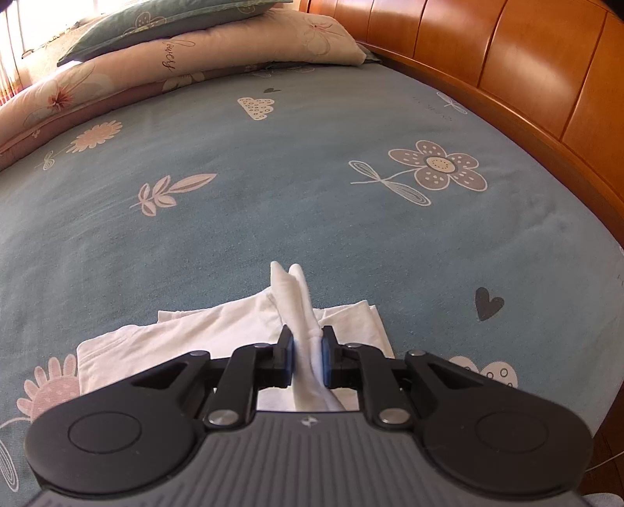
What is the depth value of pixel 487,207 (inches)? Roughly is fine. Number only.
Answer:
14
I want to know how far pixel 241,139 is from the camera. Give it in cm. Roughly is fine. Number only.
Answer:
44
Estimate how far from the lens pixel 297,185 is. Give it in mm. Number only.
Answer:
363
